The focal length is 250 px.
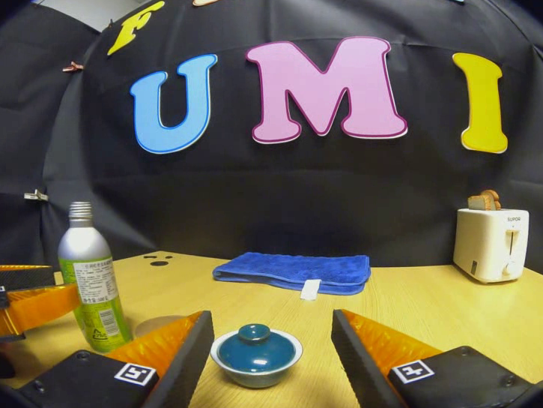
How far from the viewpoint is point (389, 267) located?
1.723 ft

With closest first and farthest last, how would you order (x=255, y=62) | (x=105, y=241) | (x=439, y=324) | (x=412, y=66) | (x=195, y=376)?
(x=195, y=376) → (x=105, y=241) → (x=439, y=324) → (x=412, y=66) → (x=255, y=62)

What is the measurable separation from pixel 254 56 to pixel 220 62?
3.82 inches

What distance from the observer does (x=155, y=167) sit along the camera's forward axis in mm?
654

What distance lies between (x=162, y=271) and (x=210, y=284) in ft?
0.560

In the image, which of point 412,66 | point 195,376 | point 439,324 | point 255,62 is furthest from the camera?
point 255,62

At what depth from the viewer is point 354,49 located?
42.3 cm

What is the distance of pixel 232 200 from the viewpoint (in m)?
0.611

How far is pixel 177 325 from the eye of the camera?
0.114m

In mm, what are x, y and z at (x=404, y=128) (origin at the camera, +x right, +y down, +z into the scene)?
(287, -187, 437)

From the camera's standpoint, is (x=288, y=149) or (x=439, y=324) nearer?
(x=439, y=324)

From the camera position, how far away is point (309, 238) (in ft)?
1.890

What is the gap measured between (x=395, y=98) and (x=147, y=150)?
2.224 feet

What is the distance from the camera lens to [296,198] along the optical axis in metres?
0.560

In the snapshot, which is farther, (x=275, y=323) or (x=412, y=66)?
(x=412, y=66)

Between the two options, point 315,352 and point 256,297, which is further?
point 256,297

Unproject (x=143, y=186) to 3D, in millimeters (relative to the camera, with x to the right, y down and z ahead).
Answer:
(-409, -66, 687)

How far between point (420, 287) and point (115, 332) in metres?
0.487

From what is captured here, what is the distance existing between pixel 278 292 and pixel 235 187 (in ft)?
1.029

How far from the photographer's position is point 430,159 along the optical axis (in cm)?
43.8

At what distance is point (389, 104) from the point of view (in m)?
0.434

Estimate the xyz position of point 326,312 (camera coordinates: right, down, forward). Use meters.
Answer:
(0.084, 0.187, 0.326)

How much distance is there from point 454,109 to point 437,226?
0.313 metres
